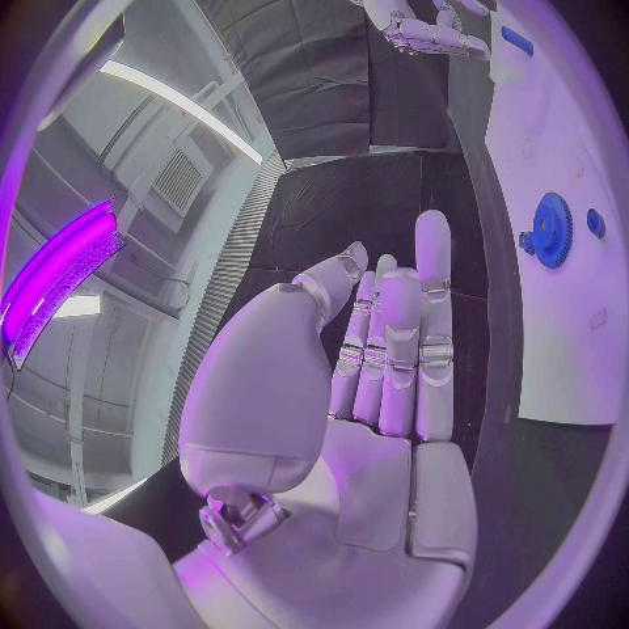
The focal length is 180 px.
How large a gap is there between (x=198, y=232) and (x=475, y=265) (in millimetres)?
2300

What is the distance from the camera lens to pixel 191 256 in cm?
154.1

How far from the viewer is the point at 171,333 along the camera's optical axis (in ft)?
4.439

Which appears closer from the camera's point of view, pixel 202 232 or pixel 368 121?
pixel 368 121

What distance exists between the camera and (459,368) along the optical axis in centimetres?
63.6

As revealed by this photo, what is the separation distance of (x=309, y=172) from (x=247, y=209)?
750 millimetres

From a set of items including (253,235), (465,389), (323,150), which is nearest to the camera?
(465,389)

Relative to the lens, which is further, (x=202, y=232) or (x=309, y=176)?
(x=202, y=232)

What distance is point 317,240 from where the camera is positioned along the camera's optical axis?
976 mm

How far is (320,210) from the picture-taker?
3.348 feet

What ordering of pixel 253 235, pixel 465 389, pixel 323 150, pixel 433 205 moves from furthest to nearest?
1. pixel 253 235
2. pixel 323 150
3. pixel 433 205
4. pixel 465 389

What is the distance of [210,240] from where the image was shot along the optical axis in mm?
1551

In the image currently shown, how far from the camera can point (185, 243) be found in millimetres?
1538

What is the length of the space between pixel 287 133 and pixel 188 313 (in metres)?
1.518

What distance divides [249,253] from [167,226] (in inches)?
42.44

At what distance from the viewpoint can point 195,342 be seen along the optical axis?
1311 mm

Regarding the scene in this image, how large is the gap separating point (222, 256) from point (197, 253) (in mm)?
353

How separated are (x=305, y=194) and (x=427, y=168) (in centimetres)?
81.7

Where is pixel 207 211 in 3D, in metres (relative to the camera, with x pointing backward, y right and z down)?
(-1.578, -1.199, -0.908)

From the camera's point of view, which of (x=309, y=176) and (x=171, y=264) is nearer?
(x=309, y=176)

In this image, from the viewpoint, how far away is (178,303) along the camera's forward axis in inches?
57.91

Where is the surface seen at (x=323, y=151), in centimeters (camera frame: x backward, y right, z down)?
(-110.6, 3.5, -98.2)

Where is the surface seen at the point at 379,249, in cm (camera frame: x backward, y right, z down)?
(-81.9, 30.1, -26.2)
